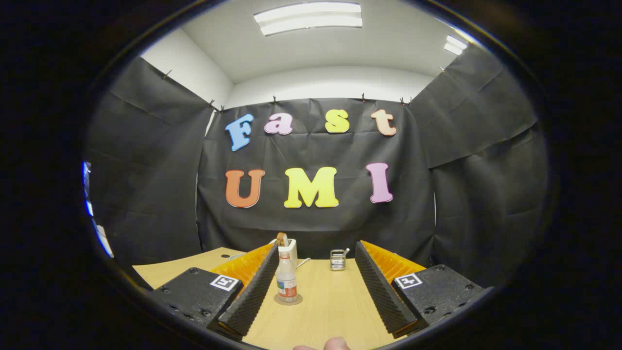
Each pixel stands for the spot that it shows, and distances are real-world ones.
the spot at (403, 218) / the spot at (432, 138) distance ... 28 inches
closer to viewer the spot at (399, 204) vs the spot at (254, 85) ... the spot at (399, 204)
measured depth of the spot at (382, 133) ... 44 inches
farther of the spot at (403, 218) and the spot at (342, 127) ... the spot at (342, 127)
